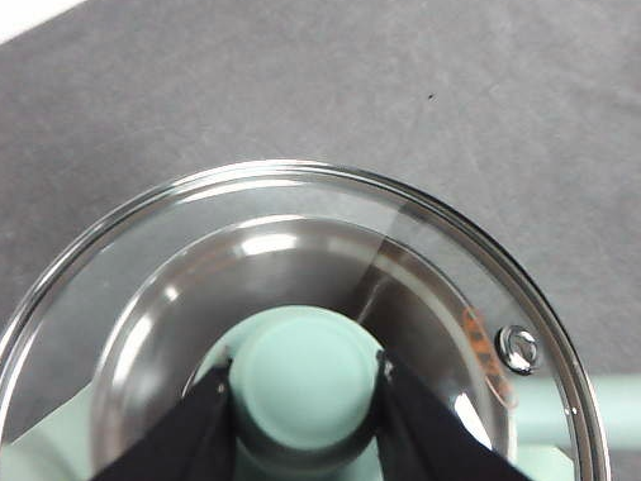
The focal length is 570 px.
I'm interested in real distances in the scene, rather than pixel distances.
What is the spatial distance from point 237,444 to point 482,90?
45.0 centimetres

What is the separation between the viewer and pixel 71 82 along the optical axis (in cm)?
46.4

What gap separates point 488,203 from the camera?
0.442 metres

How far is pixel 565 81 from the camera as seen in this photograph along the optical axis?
513 millimetres

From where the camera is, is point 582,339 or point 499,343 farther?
point 582,339

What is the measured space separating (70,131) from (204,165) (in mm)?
108

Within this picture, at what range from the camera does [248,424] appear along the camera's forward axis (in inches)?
4.16

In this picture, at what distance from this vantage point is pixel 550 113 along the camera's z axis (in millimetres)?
493

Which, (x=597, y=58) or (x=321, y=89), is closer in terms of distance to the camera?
(x=321, y=89)

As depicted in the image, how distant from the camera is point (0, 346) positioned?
14.7 cm

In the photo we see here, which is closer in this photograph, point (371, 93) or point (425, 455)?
point (425, 455)

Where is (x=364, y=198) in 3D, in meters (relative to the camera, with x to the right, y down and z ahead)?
(0.014, -0.014, 0.190)

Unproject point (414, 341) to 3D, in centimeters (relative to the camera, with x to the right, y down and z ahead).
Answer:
(2.8, 3.0, 17.5)

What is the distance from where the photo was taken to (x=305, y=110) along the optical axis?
1.547 feet

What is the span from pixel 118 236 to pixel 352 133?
320 millimetres

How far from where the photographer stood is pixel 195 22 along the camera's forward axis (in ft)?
1.678

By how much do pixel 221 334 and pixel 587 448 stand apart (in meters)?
0.104

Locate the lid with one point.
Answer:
(143,271)
